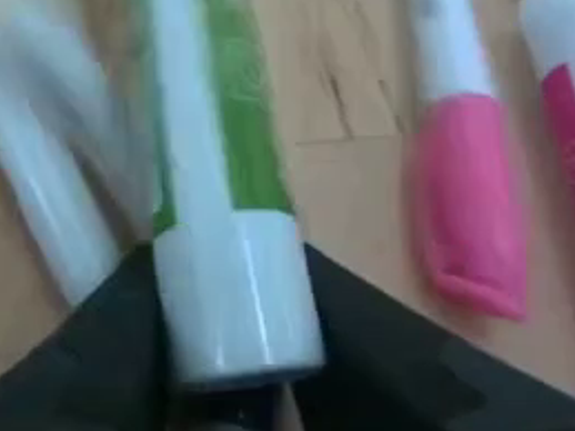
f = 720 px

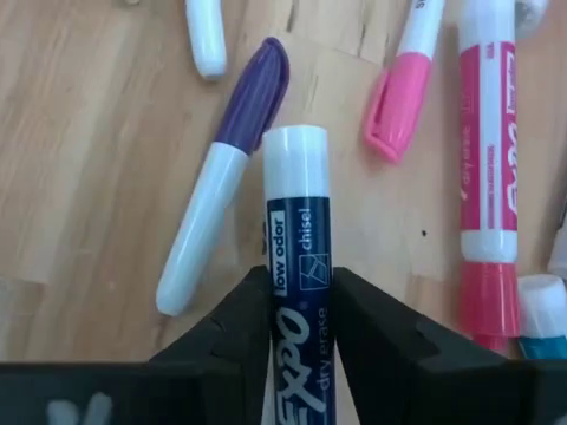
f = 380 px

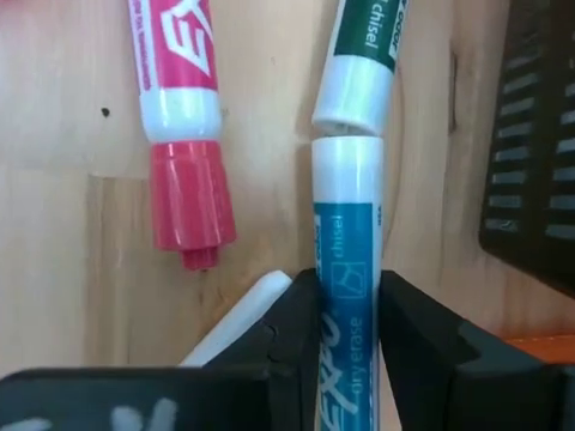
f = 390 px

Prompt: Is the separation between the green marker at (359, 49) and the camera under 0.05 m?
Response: No.

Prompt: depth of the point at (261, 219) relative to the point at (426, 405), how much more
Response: Approximately 0.032 m.

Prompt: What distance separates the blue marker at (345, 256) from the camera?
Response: Approximately 0.085 m.

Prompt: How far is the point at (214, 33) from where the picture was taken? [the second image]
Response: Approximately 0.114 m.

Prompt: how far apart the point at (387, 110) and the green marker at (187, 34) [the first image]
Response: Approximately 0.056 m.

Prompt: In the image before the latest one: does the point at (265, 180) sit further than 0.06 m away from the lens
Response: Yes.

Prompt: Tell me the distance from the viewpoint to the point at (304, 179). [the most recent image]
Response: Approximately 0.102 m.

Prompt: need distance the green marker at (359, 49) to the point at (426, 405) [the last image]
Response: Approximately 0.073 m.

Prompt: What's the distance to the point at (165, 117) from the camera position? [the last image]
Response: Approximately 0.077 m.

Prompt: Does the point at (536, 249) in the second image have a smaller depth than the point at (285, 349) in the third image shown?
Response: No.

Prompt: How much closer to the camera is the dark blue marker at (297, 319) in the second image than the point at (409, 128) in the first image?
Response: 0.047 m.

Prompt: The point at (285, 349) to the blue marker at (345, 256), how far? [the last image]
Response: Approximately 0.028 m.

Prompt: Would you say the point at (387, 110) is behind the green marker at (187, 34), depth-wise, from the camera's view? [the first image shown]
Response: Yes.

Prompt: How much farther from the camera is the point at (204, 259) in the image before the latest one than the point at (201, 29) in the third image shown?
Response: 0.030 m.

